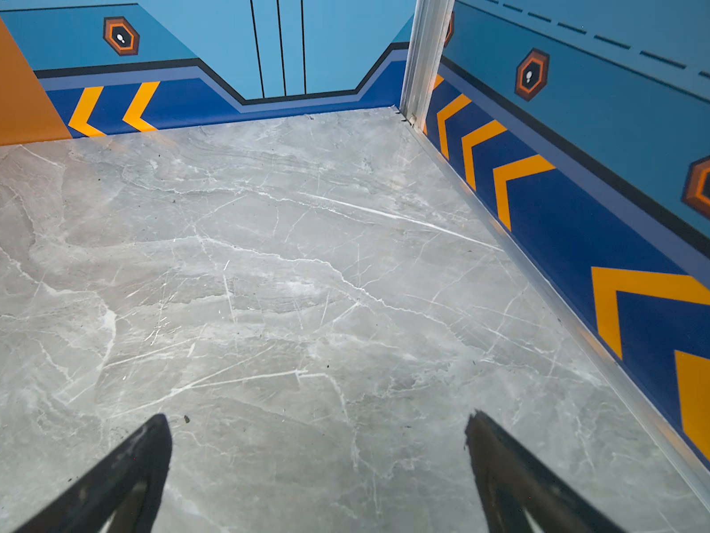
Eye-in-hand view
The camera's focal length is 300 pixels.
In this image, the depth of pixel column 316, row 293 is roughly 27.0 cm.
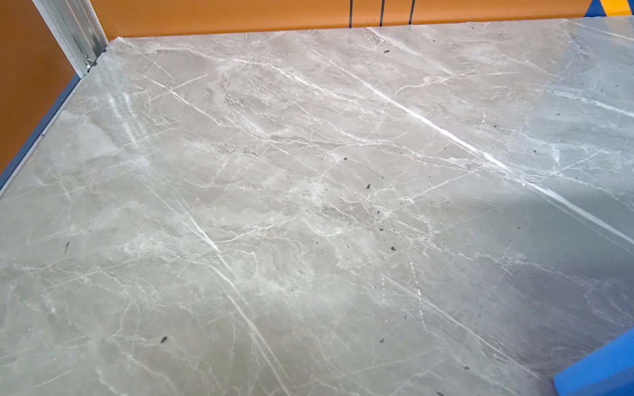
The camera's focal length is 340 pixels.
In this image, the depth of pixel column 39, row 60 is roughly 39.3 cm.
